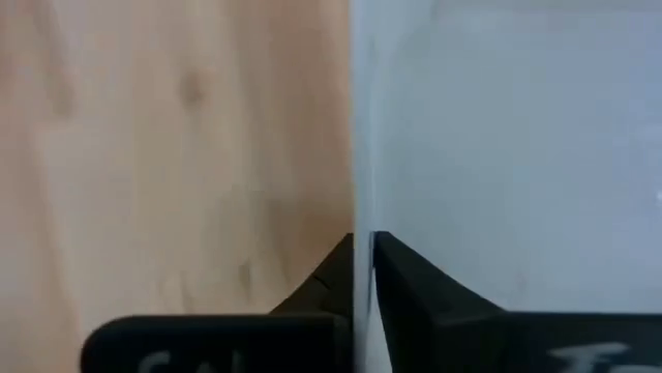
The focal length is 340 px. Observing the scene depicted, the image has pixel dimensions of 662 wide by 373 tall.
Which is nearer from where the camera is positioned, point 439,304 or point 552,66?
point 439,304

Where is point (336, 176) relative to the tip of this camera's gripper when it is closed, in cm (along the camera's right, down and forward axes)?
(-0.9, -2.4, 1.8)

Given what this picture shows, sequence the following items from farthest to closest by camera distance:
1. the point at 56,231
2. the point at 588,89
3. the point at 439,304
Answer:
the point at 56,231 → the point at 588,89 → the point at 439,304

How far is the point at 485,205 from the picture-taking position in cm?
11.8

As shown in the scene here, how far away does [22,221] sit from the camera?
0.146 meters

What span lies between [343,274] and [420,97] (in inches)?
2.87

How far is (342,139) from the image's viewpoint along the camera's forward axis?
126 millimetres

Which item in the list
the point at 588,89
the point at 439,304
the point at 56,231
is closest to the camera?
the point at 439,304

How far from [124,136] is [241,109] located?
5.2 centimetres

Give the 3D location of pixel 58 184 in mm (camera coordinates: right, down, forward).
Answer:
(-119, -2, 143)

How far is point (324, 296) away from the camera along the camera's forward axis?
0.065 m

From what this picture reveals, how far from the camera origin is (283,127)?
12.9cm

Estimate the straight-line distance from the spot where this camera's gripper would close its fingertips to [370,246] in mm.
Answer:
8

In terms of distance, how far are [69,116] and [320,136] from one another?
108 mm

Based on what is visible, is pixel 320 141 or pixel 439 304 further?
pixel 320 141

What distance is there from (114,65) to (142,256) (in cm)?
8.0

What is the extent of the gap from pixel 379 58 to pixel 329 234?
0.067 meters

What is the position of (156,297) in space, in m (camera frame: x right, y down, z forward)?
(-0.074, 0.045, 0.139)

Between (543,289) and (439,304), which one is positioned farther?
(543,289)

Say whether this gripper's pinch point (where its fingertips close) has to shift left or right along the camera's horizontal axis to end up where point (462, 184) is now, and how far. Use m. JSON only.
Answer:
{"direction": "right", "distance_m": 0.036}

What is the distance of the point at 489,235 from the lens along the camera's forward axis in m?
0.119

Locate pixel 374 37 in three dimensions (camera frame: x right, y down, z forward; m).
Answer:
(0.015, -0.055, 0.120)

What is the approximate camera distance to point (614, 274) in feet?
0.379

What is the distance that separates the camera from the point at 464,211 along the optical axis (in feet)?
0.391

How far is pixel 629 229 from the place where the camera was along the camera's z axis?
0.375ft

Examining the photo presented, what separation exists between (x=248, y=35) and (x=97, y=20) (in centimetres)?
6.6

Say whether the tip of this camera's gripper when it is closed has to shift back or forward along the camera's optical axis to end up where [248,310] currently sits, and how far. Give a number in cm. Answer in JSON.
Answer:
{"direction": "forward", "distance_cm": 2.4}
